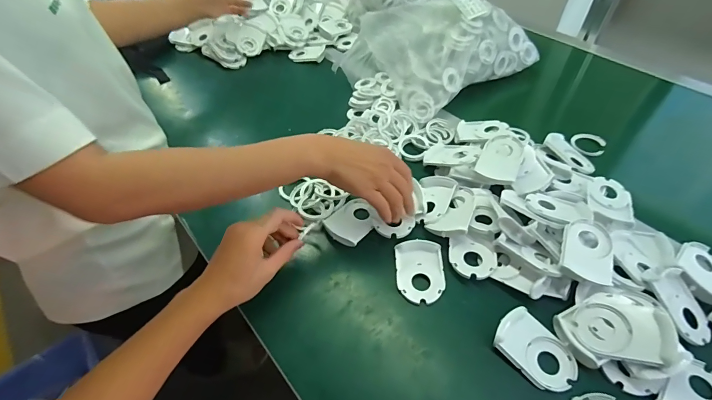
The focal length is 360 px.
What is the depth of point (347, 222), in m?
0.49
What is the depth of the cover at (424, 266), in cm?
44.8
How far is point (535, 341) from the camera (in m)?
0.37
